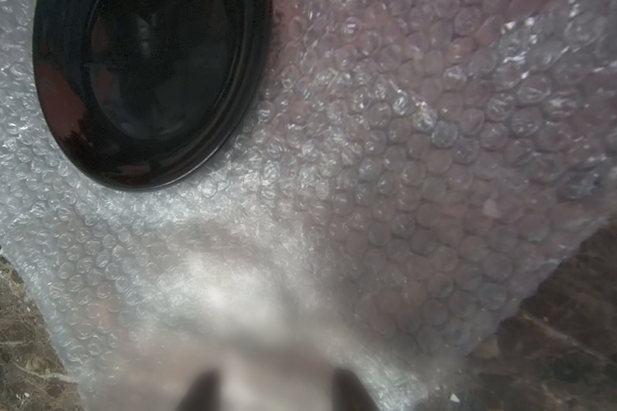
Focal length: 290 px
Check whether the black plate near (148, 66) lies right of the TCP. No.
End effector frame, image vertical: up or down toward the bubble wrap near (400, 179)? I'd say up.
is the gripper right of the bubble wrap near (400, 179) No.
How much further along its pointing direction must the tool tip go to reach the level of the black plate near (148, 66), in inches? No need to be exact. Roughly 4 inches.
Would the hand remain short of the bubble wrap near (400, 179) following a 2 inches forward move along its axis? Yes.
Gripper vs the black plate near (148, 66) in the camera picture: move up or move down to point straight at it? Direction: up.
